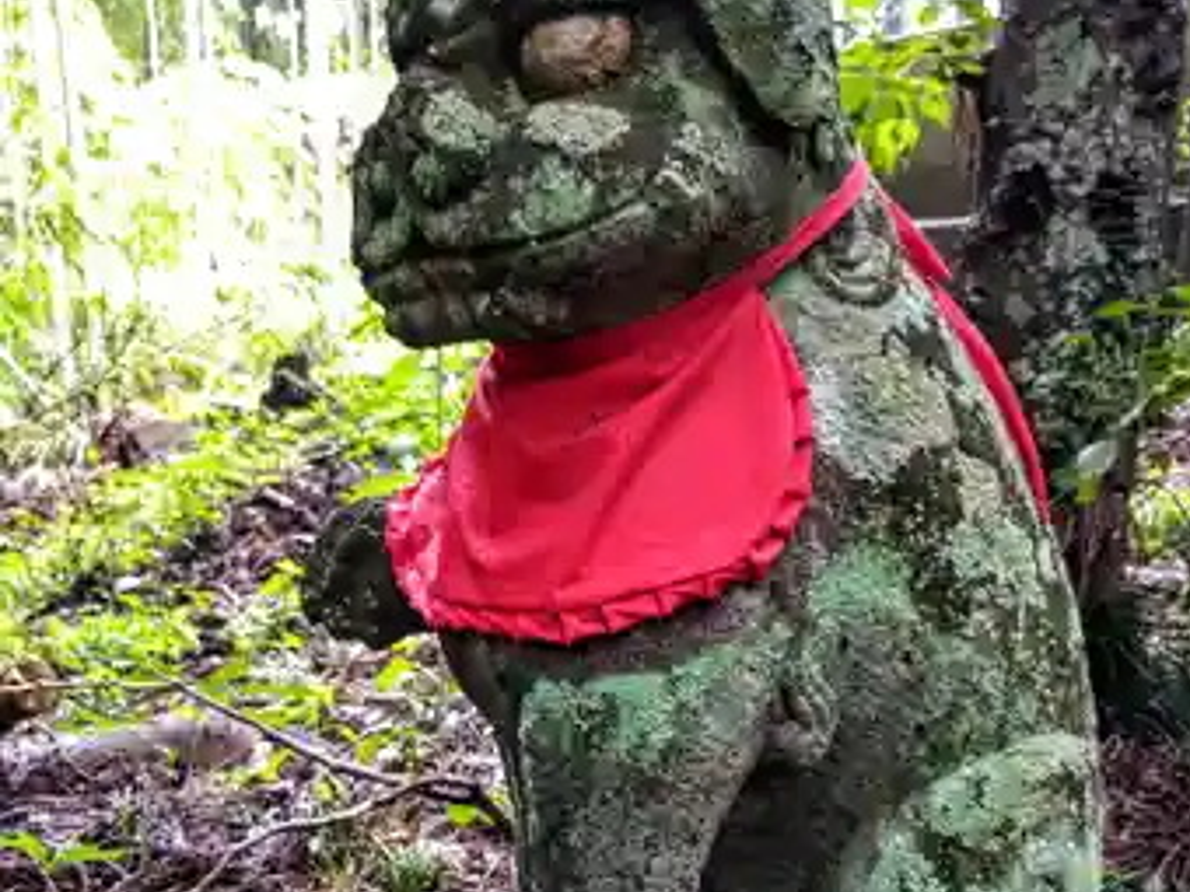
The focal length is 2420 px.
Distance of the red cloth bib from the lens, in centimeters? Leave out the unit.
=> 111.4
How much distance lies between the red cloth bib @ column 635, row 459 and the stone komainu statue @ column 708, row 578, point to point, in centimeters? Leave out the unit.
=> 6.5
